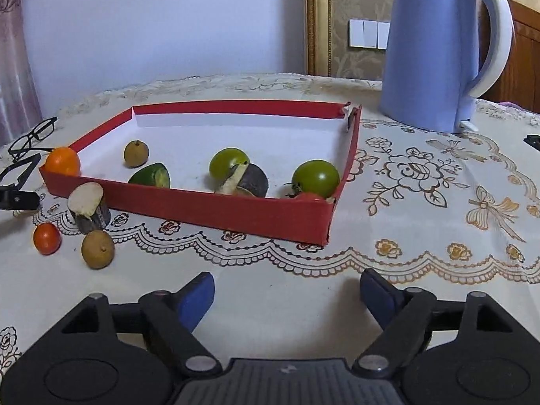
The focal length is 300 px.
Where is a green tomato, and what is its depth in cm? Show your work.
Pixel: (227, 161)
Edges: (209, 174), (242, 150)
Size in the image = sqrt((242 - 209)^2 + (174 - 150)^2) = 41 px
Actual size: about 3.3 cm
Depth = focal length * actual size / size in the image = 300 * 3.3 / 41 = 24.1 cm
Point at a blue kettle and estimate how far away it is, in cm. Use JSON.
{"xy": [437, 50], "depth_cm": 29.6}
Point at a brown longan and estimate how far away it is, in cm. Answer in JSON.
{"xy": [136, 153], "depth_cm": 26.9}
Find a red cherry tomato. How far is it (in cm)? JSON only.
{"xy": [47, 238], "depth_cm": 17.4}
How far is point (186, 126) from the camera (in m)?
0.36
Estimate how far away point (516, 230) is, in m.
0.19
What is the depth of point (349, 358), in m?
0.12
